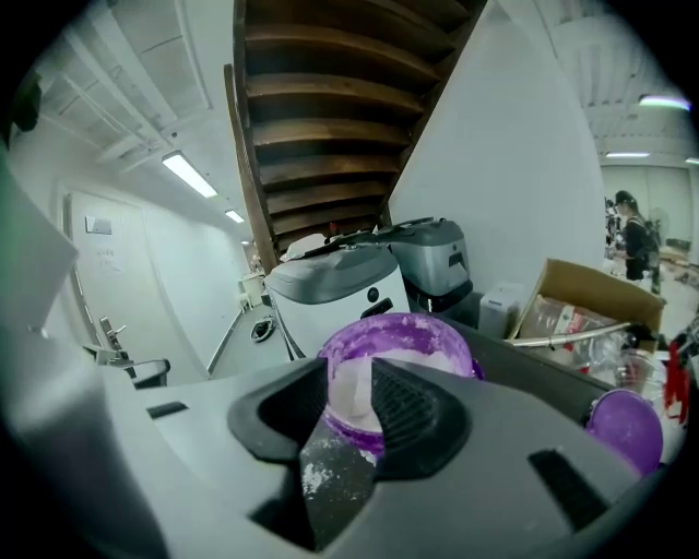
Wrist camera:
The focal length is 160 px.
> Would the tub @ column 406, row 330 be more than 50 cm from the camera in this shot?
No.
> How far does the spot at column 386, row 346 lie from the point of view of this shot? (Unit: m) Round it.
0.24 m.
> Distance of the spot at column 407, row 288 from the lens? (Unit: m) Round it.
1.00 m.
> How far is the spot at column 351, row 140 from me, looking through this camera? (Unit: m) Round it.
0.93 m.
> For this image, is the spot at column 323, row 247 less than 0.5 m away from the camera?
No.
